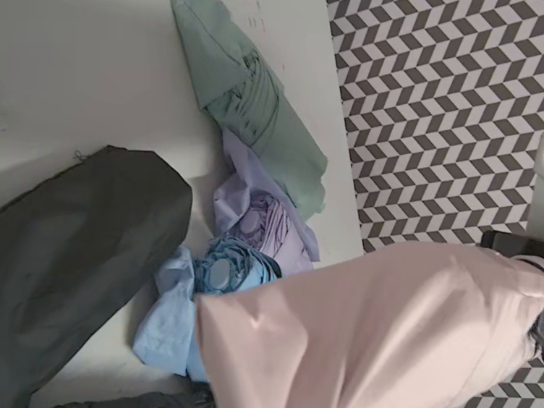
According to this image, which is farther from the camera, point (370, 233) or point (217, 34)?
point (370, 233)

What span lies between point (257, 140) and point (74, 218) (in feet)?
0.619

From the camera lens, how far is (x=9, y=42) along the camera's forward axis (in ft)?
0.780

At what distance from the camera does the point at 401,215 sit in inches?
32.18

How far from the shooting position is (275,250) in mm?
402

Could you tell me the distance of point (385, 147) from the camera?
31.72 inches

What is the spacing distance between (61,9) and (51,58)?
0.032 m

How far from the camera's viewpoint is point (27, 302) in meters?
0.200

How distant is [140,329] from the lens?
0.951 ft

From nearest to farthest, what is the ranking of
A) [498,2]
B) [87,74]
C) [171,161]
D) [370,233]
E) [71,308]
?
[71,308] < [87,74] < [171,161] < [498,2] < [370,233]

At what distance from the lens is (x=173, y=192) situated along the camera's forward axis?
29.4 cm

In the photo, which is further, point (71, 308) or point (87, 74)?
point (87, 74)

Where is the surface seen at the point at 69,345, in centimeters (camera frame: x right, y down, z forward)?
(-9.6, 6.3, 22.6)

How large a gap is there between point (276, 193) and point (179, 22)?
15.1 cm

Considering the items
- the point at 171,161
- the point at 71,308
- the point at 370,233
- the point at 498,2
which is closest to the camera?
the point at 71,308

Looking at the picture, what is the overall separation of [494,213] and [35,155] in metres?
0.694

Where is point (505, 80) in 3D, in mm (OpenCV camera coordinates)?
(336, -168, 721)

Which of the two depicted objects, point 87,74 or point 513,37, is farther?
point 513,37

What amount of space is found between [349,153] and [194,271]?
21.20 inches

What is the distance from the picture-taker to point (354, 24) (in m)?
0.787

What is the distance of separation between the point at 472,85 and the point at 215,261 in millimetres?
562

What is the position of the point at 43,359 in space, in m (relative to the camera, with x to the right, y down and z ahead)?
(-0.101, 0.064, 0.208)

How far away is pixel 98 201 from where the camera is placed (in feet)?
0.828
